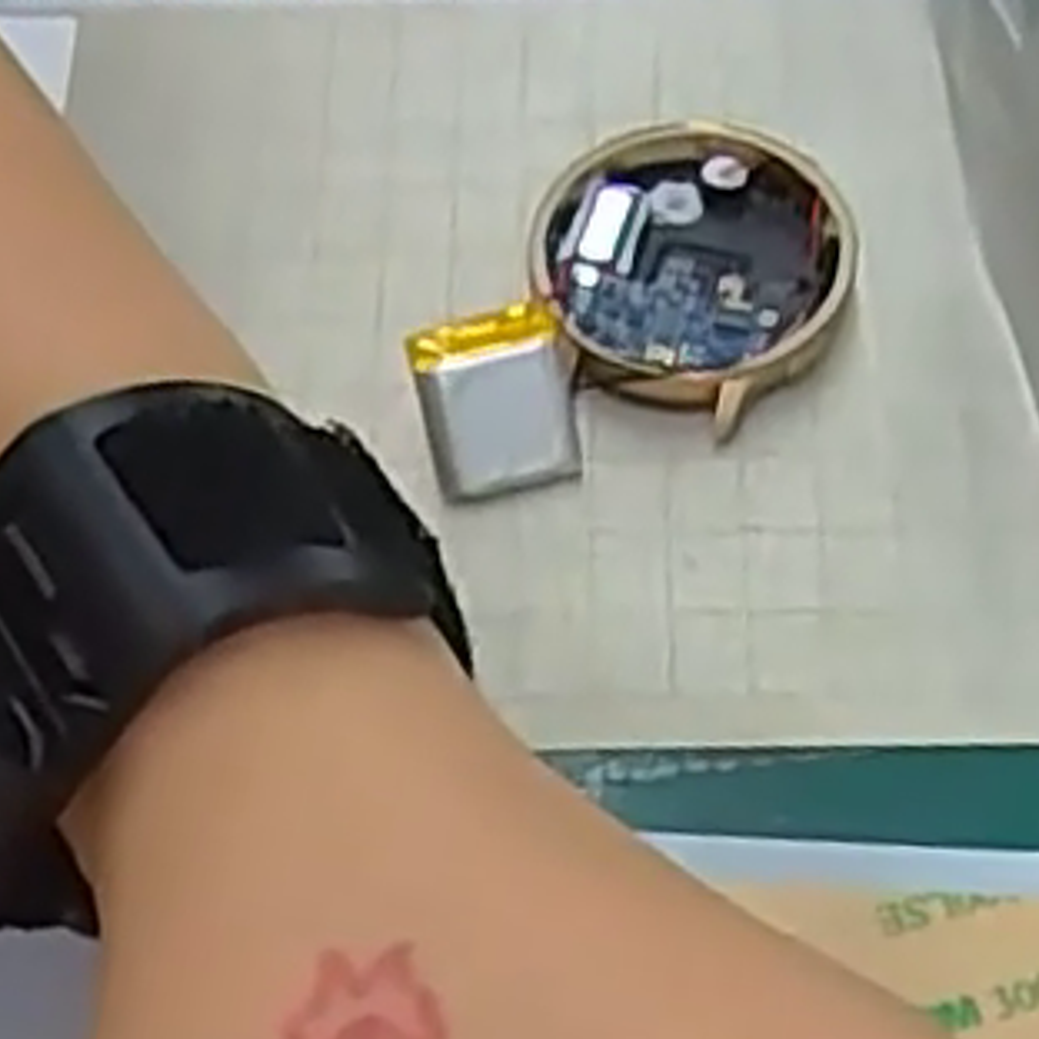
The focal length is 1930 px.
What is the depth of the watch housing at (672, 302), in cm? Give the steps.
Endpoints: (527, 280), (854, 280)
True span ~ 4.5 cm
Apparent span = 854 - 527 = 327 px
Depth = focal length * true span / apparent span = 1930 * 4.5 / 327 = 26.6 cm
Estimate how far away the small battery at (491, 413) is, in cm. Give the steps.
Endpoints: (480, 312), (524, 490)
True span ~ 2.4 cm
Apparent span = sqrt((524 - 480)**2 + (490 - 312)**2) = 183 px
Depth = focal length * true span / apparent span = 1930 * 2.4 / 183 = 25.3 cm
